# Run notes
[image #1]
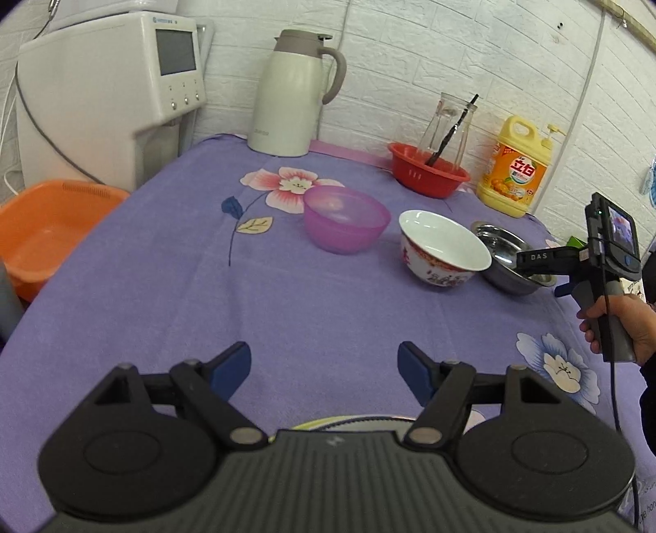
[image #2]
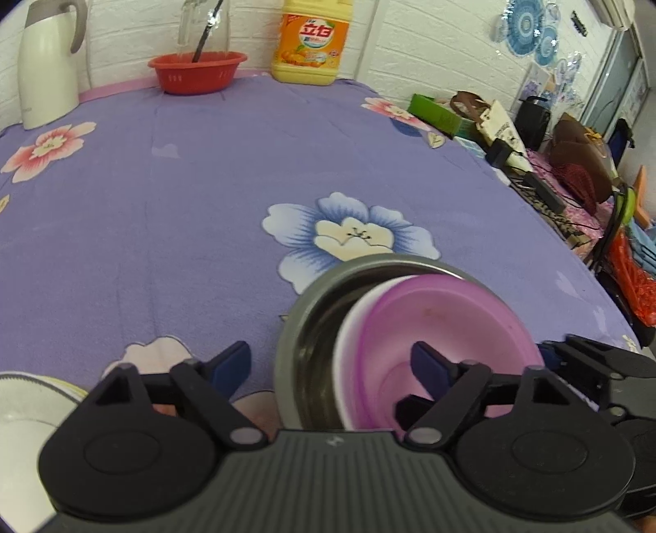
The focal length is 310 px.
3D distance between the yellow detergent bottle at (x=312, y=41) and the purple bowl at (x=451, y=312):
58.4 cm
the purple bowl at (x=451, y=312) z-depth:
14.6 cm
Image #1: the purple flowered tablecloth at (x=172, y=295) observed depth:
22.1 cm
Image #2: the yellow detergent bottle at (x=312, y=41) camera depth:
47.2 cm
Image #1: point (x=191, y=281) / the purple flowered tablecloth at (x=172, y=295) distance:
2.3 cm
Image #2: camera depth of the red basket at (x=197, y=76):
37.2 cm
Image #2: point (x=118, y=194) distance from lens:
21.0 cm
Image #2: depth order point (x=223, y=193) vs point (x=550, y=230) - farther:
point (x=550, y=230)
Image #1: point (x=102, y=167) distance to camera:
42.9 cm
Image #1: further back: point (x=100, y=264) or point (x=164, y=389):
point (x=100, y=264)
